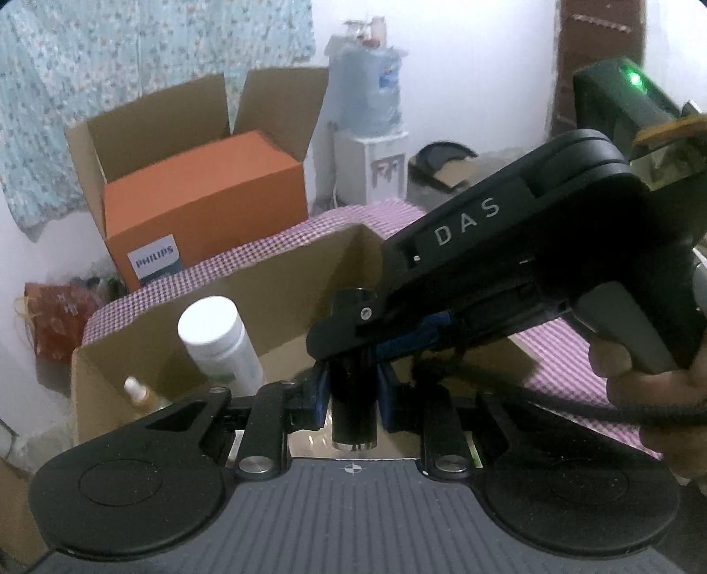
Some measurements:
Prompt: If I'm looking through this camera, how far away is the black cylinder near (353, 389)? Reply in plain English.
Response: Looks like 12.7 centimetres.

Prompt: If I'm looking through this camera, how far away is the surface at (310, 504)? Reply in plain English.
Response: Looks like 5.0 centimetres.

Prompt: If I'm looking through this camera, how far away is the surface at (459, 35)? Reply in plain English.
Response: Looks like 136.8 centimetres.

